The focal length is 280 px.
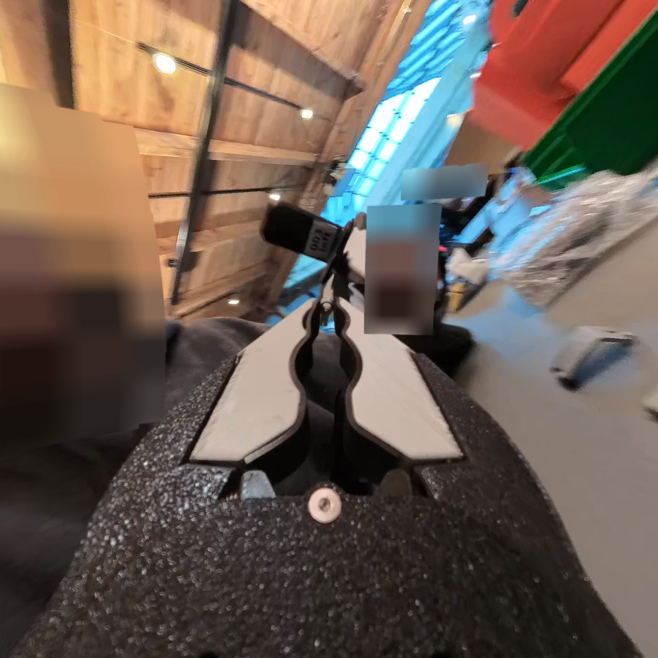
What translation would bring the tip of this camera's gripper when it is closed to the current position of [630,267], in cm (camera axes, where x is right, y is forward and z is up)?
(24.7, 7.4, 3.5)

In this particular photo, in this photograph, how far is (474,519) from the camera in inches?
1.95

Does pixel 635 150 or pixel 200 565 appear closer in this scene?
pixel 200 565

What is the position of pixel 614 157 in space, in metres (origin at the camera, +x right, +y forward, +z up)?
(0.340, 0.328, 0.204)

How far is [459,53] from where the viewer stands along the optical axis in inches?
193.33

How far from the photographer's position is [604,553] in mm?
116

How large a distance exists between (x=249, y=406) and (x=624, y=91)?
50.0 cm

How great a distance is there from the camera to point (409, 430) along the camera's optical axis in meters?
0.069

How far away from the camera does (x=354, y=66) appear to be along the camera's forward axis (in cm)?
409.8

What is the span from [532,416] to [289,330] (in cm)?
20.0

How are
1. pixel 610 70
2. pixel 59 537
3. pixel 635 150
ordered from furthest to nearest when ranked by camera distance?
pixel 610 70, pixel 635 150, pixel 59 537

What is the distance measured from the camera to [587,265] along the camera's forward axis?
27.3cm

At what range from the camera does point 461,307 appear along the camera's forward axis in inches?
21.77

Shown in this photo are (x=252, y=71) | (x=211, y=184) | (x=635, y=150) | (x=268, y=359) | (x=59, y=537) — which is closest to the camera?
(x=268, y=359)

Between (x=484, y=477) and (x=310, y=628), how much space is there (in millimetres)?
43

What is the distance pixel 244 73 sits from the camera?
293.8 centimetres

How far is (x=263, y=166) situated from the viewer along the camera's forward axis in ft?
13.648

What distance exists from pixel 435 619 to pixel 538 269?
1.114ft

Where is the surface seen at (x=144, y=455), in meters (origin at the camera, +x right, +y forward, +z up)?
(-0.043, 0.064, -0.030)

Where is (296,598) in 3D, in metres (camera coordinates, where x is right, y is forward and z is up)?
(-0.005, 0.041, -0.040)

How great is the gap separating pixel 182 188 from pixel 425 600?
158.63 inches

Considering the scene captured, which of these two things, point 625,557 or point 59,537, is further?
point 59,537

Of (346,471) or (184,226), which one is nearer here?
(346,471)

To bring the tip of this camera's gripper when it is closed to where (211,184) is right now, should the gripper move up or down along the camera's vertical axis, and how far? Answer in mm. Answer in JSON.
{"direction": "up", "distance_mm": 1860}

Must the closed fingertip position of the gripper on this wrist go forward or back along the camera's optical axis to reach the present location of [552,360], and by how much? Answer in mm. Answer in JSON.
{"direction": "forward", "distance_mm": 73}

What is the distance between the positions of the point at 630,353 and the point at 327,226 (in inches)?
10.37

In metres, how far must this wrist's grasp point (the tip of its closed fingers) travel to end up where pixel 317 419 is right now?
0.246
